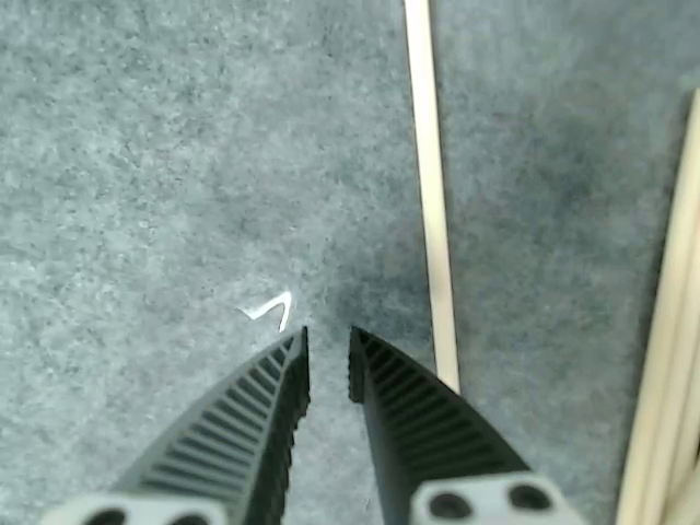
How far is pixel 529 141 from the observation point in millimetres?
129

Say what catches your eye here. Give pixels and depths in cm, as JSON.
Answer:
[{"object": "single chopstick", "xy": [428, 185], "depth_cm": 12.8}]

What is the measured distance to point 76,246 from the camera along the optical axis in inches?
5.46

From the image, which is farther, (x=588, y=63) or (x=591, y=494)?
(x=591, y=494)

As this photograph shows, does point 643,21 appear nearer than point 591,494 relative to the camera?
Yes

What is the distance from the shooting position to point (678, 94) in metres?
0.125

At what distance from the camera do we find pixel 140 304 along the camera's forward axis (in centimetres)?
14.1

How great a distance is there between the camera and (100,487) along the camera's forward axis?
151 millimetres

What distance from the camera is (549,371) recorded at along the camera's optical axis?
0.458 feet

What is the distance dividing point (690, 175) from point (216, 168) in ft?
0.405

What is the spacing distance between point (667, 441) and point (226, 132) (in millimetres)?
147

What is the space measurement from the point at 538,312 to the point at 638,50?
0.071 m

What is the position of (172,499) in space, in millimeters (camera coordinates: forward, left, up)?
(74, 26, -35)

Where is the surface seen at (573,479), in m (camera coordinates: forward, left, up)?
(0.145, -0.066, -0.063)

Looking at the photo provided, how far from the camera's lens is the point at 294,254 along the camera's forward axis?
0.136 m

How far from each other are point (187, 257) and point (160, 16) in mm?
62

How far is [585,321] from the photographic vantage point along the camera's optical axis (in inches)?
5.38
